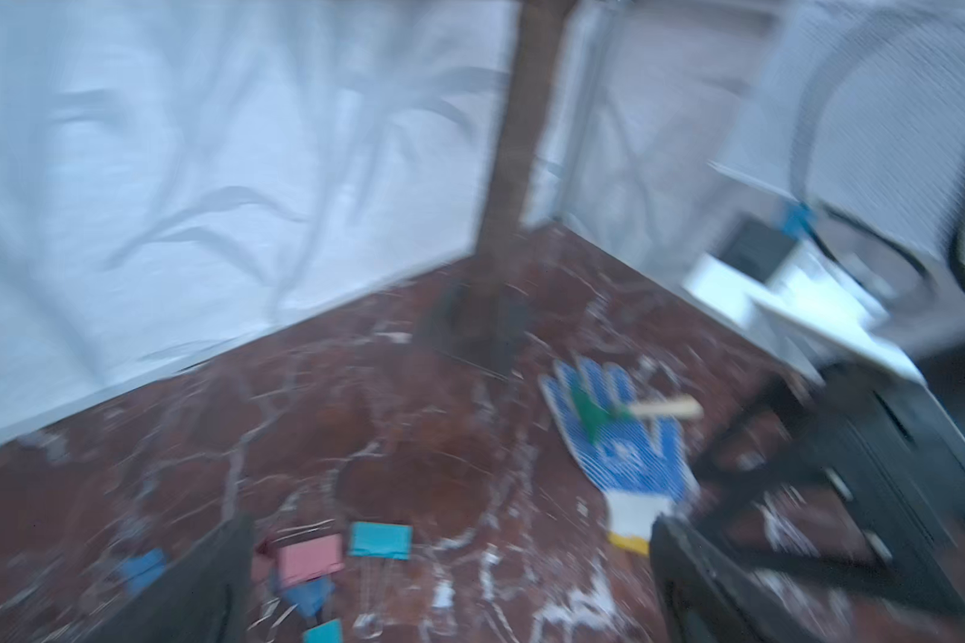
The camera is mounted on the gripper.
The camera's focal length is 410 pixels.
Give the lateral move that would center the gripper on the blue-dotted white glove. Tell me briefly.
Probably 202 millimeters right.
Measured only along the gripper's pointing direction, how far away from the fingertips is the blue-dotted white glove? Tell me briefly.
261 millimeters or so.
